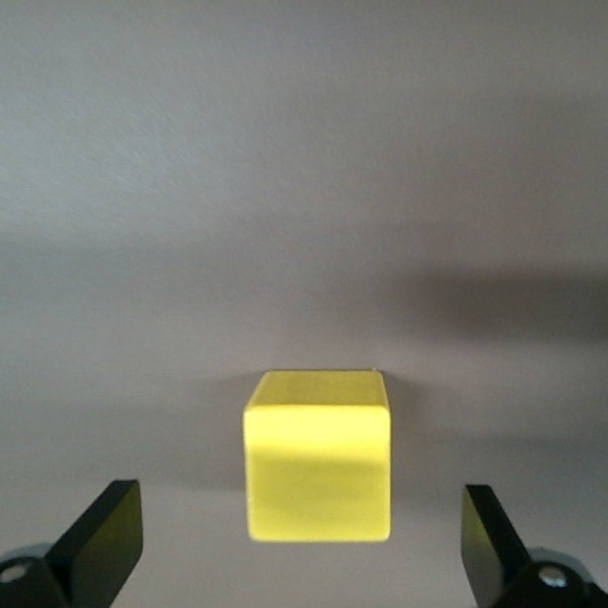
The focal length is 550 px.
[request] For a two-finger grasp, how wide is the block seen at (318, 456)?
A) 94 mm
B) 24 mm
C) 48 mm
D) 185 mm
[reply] C) 48 mm
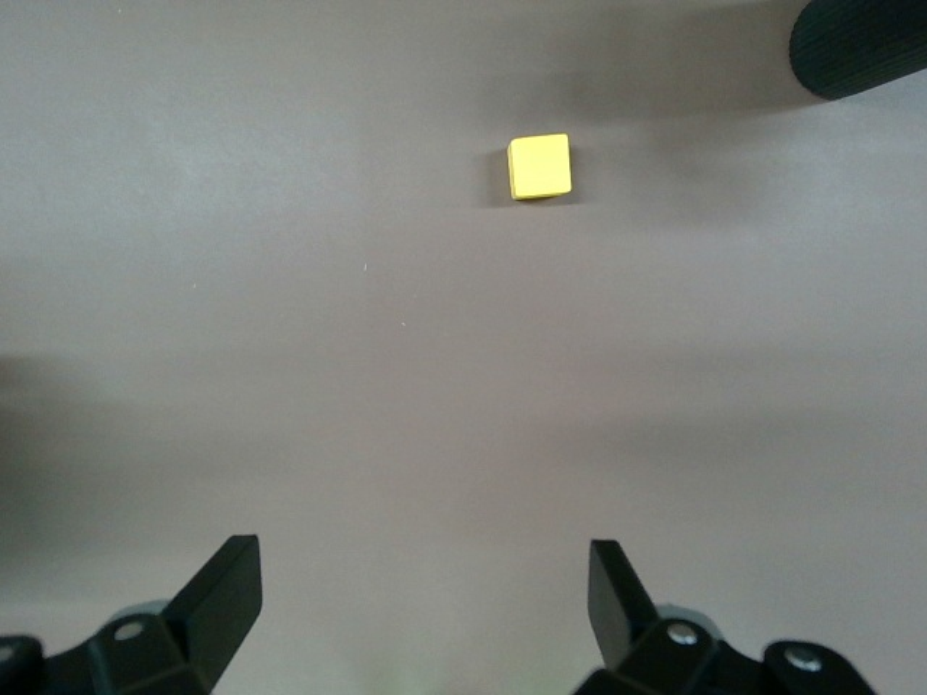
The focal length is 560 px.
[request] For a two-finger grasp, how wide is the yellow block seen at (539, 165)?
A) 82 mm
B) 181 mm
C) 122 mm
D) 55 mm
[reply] D) 55 mm
